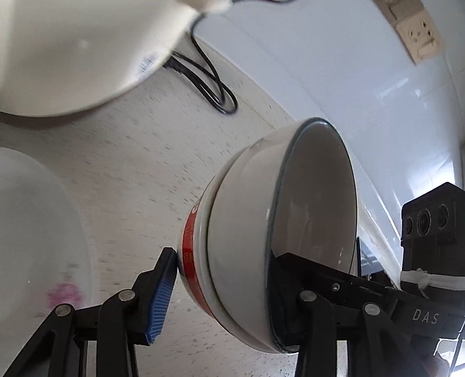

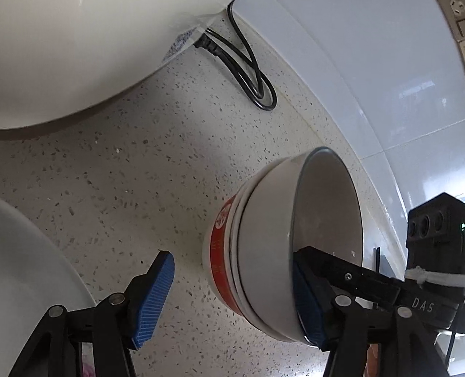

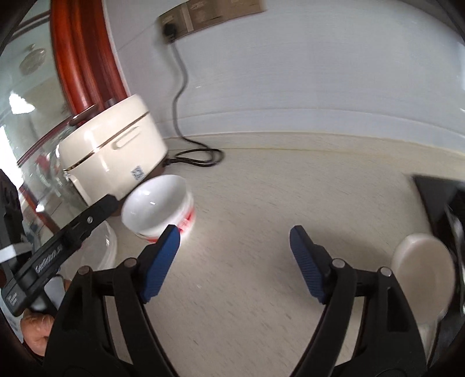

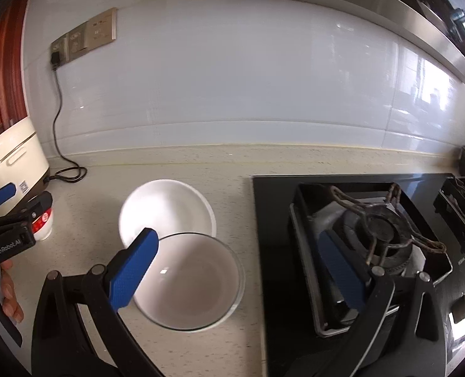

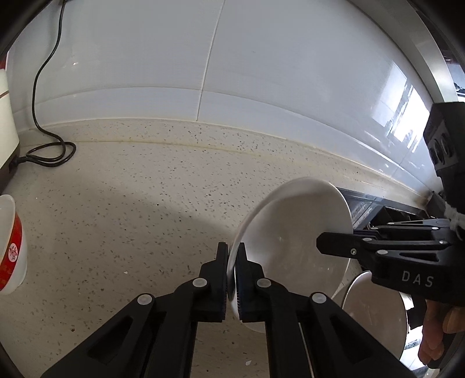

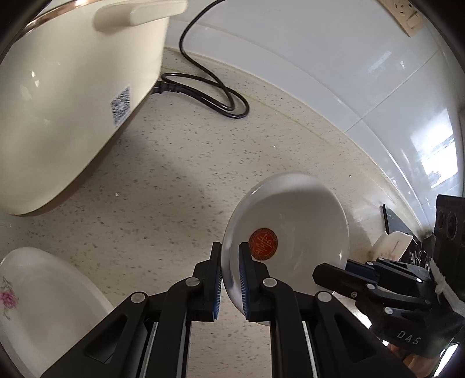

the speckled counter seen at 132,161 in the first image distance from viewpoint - 22.1 cm.
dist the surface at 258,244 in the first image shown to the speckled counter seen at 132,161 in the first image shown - 19.2 cm.
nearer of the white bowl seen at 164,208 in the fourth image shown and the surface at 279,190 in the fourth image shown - The white bowl seen at 164,208 in the fourth image shown.
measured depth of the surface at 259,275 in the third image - 20.1 cm.
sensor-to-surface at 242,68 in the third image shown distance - 34.4 cm.
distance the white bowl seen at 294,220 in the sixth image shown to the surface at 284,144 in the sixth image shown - 16.8 cm.
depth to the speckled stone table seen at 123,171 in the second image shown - 16.1 cm.
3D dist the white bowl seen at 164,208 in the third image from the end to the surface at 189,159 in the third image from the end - 22.0 cm.
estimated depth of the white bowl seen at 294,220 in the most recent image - 15.4 cm.
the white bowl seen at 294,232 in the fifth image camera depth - 15.0 cm.
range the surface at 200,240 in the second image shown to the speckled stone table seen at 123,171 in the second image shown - 8.7 cm.
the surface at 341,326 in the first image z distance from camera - 6.2 cm.
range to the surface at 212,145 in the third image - 48.1 cm.
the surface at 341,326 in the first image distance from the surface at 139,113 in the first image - 28.1 cm.
